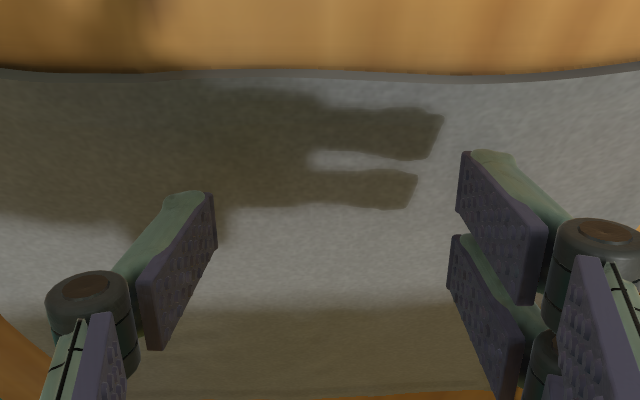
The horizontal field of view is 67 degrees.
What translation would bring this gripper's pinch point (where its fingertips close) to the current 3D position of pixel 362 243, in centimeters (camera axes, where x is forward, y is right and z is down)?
(8.8, 1.5, 0.7)

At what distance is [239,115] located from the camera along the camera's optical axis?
15.7 centimetres

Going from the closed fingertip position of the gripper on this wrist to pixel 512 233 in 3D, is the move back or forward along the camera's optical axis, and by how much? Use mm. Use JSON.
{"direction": "back", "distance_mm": 32}

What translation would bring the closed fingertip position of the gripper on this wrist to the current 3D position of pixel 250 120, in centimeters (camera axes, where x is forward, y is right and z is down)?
(3.0, -2.7, -3.8)

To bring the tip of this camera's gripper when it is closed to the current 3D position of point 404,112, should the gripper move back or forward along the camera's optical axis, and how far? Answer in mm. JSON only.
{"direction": "forward", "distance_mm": 29}

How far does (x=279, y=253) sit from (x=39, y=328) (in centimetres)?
15.2

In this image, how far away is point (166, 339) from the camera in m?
0.105

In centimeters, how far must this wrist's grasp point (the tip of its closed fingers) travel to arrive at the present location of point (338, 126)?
5.0

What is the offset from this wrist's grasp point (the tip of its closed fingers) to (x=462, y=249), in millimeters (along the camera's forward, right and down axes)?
(6, 36, 2)

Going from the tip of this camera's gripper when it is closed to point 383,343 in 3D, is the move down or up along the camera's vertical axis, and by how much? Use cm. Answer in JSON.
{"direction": "down", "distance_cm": 7.8}

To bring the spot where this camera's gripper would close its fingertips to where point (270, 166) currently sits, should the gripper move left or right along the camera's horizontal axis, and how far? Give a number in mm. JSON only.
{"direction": "left", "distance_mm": 22}

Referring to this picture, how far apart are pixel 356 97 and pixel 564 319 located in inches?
3.68

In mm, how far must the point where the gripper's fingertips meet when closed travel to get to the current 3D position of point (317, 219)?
73

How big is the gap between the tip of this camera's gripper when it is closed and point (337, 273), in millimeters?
110

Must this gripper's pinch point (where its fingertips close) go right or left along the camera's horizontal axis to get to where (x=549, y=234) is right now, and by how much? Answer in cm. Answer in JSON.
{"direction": "right", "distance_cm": 4.2}

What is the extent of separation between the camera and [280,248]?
8.60 inches

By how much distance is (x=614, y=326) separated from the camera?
6.4cm

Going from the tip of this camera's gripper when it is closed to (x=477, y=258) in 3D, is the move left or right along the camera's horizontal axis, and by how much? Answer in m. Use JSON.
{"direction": "right", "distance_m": 0.039}

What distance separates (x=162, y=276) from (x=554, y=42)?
0.129 meters

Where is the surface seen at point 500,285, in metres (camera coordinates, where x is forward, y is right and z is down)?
(0.118, 0.044, 0.021)
